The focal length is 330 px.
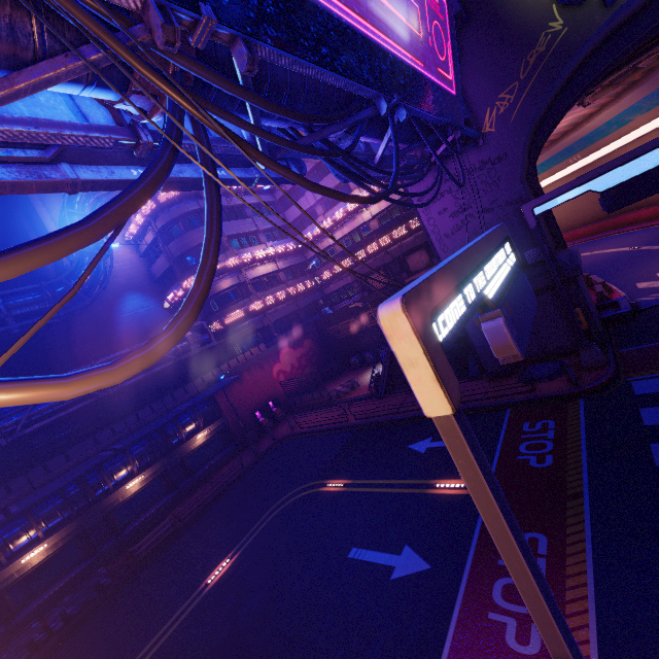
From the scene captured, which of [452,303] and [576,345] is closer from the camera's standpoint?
[452,303]

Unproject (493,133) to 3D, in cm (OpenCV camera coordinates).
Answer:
(726, -867, 1457)

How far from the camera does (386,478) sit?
13.7 meters

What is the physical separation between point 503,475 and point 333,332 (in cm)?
2534

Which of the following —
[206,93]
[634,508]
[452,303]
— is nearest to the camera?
[452,303]

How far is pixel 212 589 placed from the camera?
489 inches

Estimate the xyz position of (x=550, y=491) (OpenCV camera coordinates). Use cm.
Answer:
(625, 459, 932)

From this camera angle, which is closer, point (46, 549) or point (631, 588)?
point (631, 588)

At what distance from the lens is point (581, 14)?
470 inches

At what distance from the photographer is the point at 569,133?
32.6 meters

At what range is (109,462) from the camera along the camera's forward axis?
20438mm

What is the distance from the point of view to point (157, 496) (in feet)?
72.0

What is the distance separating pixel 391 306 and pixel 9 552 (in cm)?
2435

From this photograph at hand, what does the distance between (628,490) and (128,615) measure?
718 inches

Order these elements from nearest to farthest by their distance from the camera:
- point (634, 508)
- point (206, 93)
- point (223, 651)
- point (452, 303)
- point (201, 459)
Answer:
point (452, 303)
point (206, 93)
point (634, 508)
point (223, 651)
point (201, 459)

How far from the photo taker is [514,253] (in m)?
6.36

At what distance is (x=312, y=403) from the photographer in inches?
1104

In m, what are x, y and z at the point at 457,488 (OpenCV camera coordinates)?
(4.34, 5.39, 11.16)

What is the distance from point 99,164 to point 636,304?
2277cm

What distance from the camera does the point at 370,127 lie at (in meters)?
8.41

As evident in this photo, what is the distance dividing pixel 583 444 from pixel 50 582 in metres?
25.7

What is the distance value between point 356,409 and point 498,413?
9.97 meters

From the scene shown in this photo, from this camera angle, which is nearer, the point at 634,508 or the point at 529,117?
the point at 634,508
